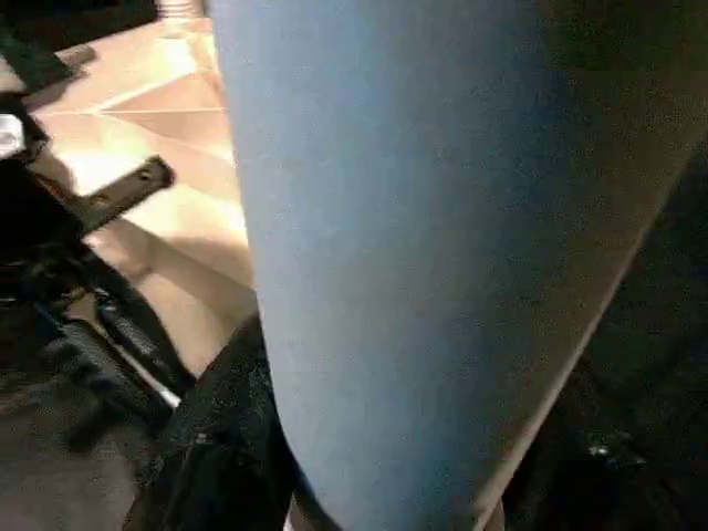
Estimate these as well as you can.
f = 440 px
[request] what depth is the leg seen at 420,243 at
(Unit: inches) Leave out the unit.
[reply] 1.7
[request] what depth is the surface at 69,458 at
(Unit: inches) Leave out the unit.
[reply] 7.3
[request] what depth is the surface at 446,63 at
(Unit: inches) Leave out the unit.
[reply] 1.4
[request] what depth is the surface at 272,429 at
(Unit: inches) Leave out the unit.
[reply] 2.8
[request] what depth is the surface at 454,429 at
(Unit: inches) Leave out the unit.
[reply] 2.3
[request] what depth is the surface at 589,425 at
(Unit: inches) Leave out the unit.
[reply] 2.7
